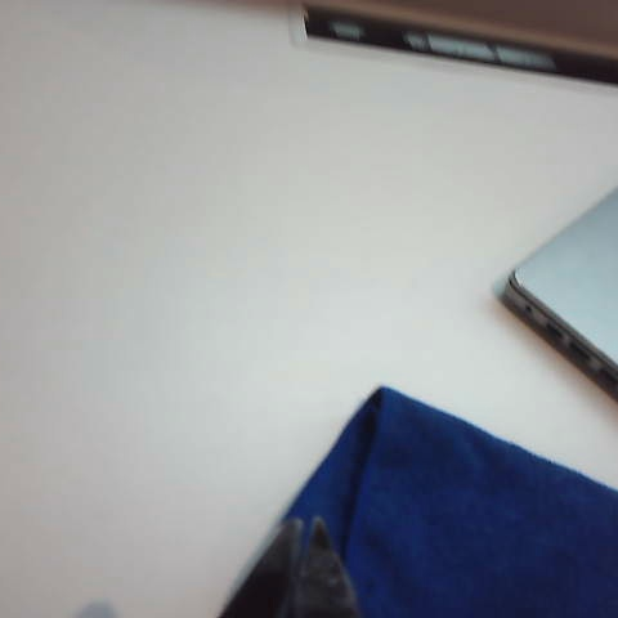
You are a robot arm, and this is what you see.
**Question:** To grab the blue rag, do I steer left or right?
**Answer:** Right

**Question:** Would the gripper still be short of the blue rag after advancing 7 centimeters in the direction it points? Reply YES or NO.
**Answer:** YES

